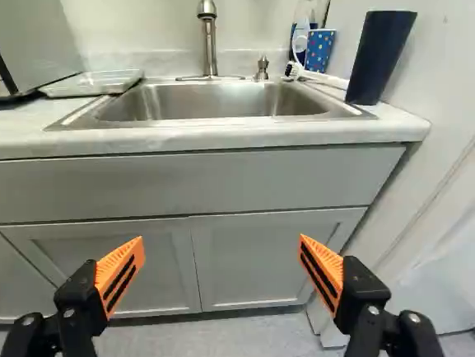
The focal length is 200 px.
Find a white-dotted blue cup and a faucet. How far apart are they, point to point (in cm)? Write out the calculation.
White-dotted blue cup: pixel (318, 49), depth ≈ 63.7 cm
Faucet: pixel (209, 40), depth ≈ 63.9 cm
Difference in the image plane ≈ 36.0 cm
Depth difference = 63.9 - 63.7 = 0.2 cm
Distance = sqrt(difference in the image plane^2 + depth difference^2) = sqrt(36.0^2 + 0.2^2) = 36.0 cm
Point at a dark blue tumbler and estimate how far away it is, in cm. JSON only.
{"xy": [379, 58], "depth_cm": 38.4}
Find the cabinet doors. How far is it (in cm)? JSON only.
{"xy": [277, 267], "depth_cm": 67.3}
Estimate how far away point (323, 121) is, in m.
0.362
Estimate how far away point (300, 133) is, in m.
0.354
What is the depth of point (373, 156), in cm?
39.4
